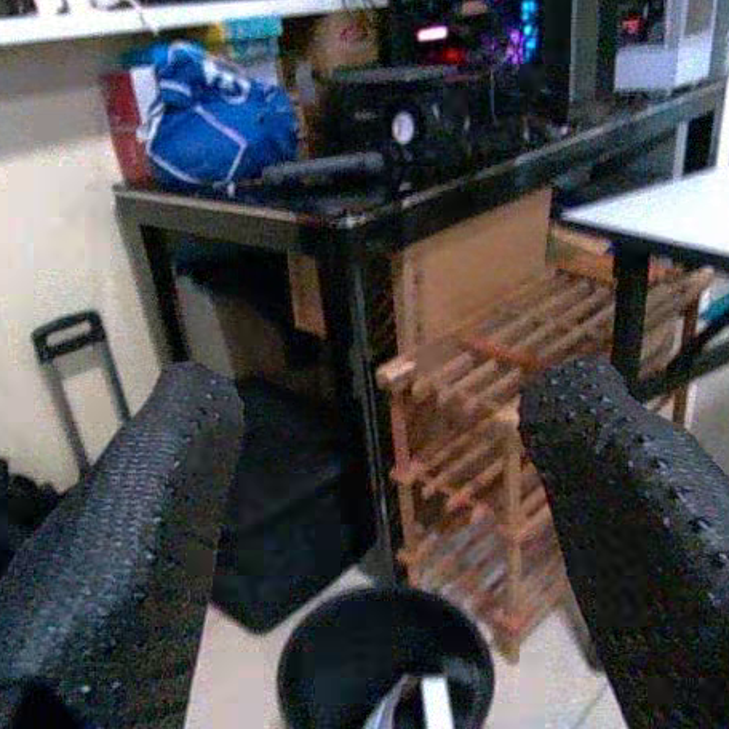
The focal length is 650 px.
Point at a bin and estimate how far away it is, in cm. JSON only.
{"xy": [382, 667], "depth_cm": 85.7}
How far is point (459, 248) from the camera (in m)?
0.987
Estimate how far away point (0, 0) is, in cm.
127.3
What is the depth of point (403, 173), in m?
0.984
